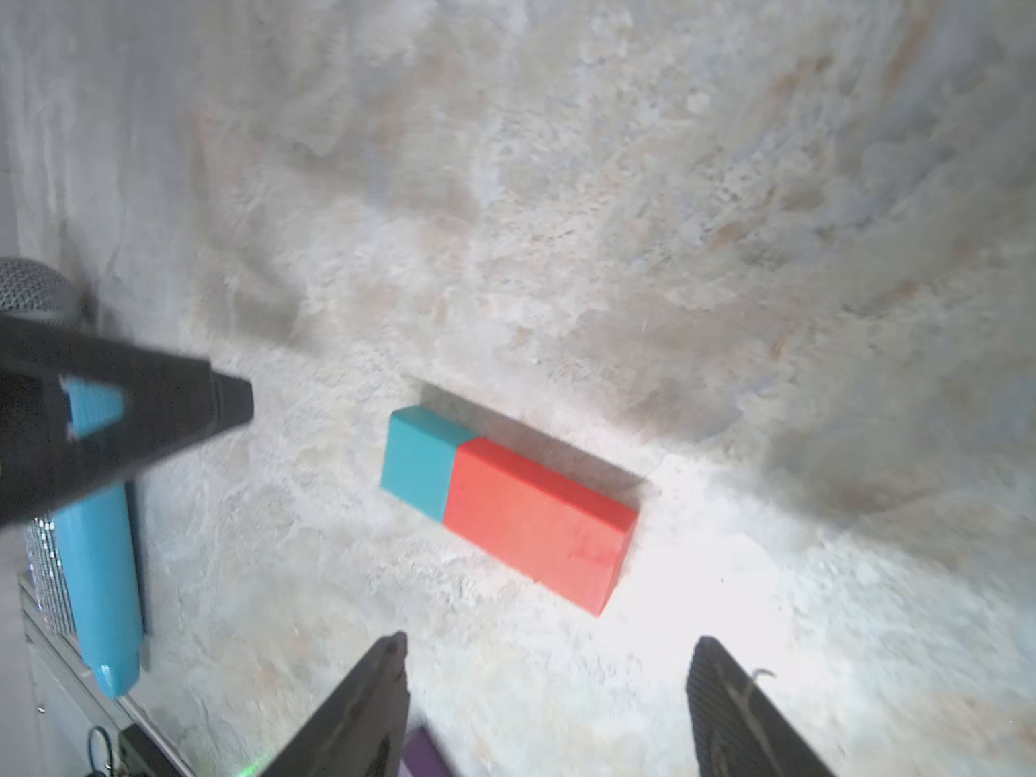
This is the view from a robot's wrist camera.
Does the long red block at (533, 517) have a width larger than 75 mm? (yes/no)
No
What is the longest measurement of the long red block at (533, 517) (mm)?
62
Say the depth of the long red block at (533, 517). Report lengths in mm.
143
